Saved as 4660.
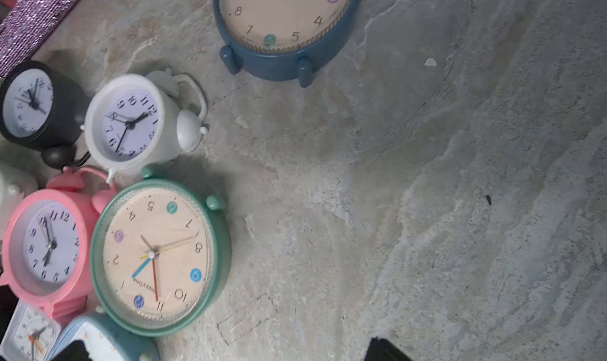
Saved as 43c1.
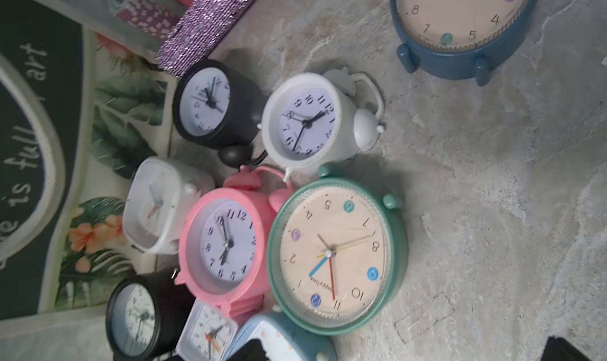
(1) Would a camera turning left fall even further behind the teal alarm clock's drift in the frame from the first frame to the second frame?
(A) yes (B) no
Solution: (A) yes
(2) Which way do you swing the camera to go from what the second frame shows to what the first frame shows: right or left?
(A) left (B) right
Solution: (B) right
